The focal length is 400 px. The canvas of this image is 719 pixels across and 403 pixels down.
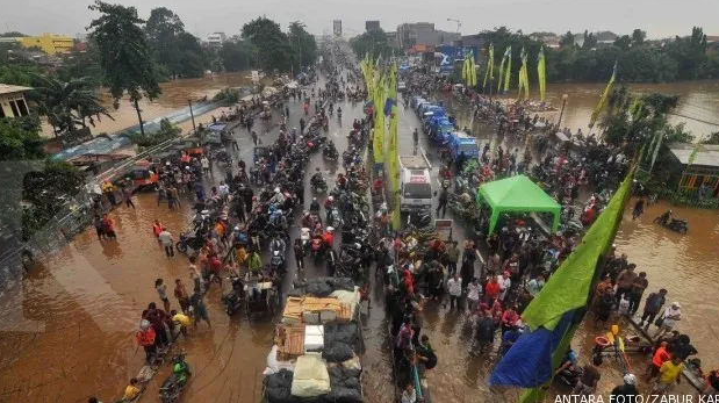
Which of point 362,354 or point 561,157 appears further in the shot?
point 561,157

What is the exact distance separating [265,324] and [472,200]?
10.4 meters

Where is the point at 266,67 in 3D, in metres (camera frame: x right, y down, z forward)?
(-13.36, -19.12, 57.48)

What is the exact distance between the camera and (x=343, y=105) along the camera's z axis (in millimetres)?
44028

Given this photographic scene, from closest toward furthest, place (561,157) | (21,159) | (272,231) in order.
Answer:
(21,159) < (272,231) < (561,157)

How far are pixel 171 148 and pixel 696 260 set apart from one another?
27.1m

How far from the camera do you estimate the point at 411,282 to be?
36.5 feet

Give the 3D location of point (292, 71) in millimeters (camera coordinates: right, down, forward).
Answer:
(-10425, -20007, 61868)

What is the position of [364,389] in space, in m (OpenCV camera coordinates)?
(0.10, 4.22, 8.99)

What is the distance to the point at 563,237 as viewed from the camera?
1426 centimetres

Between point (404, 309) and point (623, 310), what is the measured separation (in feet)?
21.0

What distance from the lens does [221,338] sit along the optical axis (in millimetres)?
10446

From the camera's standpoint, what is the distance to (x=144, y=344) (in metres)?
9.19

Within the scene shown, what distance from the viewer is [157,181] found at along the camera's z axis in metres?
19.9

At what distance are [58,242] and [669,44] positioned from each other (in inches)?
3541

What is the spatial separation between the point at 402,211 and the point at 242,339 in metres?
8.63

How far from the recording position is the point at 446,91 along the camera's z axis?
5111 cm

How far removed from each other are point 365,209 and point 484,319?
25.3 ft

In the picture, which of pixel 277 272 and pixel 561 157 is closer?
pixel 277 272

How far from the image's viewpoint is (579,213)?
1691cm

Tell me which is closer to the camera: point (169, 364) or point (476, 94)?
point (169, 364)

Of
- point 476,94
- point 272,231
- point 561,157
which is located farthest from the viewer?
point 476,94

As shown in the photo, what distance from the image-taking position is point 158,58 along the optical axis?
74.4m
